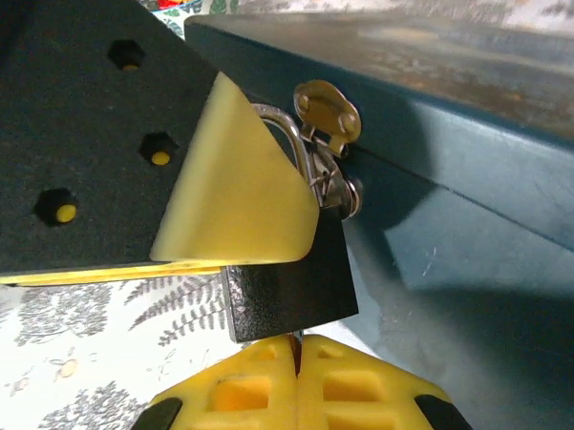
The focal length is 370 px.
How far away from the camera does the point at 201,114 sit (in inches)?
2.52

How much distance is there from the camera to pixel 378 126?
3.16 inches

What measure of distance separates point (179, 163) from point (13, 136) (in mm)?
24

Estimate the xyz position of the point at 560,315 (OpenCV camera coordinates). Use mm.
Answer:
(51, 19, 67)

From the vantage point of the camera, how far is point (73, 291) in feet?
0.742

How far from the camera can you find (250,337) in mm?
82

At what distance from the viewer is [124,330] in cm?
19.6

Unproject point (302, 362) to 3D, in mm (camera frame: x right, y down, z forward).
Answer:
(3, 30, 76)

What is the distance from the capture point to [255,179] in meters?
0.070

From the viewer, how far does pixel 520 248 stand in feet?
0.226

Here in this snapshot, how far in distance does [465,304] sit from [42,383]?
205mm

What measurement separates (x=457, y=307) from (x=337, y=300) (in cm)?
2.9

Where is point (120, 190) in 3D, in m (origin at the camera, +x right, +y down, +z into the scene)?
(-0.026, -0.004, 0.058)

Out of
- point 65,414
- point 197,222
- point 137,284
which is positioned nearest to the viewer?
point 197,222

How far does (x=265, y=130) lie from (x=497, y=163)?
42mm

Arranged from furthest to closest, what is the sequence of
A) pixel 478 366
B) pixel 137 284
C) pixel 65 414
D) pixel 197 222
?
pixel 137 284
pixel 65 414
pixel 478 366
pixel 197 222

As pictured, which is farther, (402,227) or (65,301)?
(65,301)

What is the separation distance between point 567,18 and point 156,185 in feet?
1.135

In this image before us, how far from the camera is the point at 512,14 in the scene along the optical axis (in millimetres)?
298

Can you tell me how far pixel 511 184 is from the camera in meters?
0.062

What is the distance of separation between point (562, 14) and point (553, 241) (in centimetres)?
31.7

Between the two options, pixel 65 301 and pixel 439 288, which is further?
pixel 65 301

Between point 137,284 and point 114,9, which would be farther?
point 137,284
